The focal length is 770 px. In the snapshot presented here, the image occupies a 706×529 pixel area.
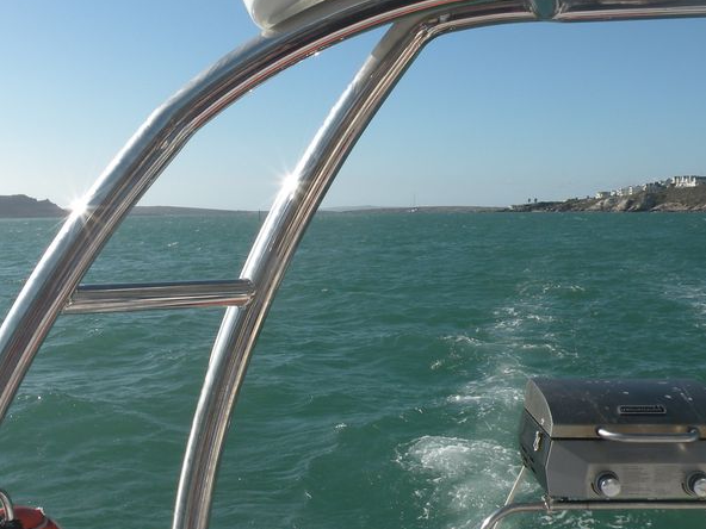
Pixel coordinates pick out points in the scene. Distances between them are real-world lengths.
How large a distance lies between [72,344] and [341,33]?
35.8 feet

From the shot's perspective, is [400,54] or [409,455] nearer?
[400,54]

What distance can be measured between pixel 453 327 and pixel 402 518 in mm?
6806

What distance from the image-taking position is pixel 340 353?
10491 mm

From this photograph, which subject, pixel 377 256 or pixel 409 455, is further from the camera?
pixel 377 256

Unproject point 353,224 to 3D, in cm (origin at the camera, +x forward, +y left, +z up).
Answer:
(7288, -2, 374)

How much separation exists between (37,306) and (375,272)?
20982 millimetres

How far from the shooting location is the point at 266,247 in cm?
73

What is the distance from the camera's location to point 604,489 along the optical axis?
1.29 m

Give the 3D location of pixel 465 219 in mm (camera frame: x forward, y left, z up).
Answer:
(72231, -10401, 4125)

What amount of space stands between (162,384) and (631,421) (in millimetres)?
7879

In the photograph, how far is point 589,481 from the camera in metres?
1.29

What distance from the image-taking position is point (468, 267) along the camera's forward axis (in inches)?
834

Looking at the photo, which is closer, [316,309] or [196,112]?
[196,112]

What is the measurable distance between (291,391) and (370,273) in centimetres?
1283

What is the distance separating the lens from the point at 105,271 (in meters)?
21.6

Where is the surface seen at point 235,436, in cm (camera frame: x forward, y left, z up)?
(700, 108, -158)

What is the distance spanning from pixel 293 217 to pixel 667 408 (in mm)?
934

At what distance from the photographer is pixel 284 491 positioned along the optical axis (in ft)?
18.2

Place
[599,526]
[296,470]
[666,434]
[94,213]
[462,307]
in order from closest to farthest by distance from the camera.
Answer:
[94,213] → [666,434] → [599,526] → [296,470] → [462,307]

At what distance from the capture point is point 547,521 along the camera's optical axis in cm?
468

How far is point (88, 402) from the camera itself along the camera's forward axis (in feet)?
25.7

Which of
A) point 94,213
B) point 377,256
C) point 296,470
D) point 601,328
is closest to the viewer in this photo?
point 94,213
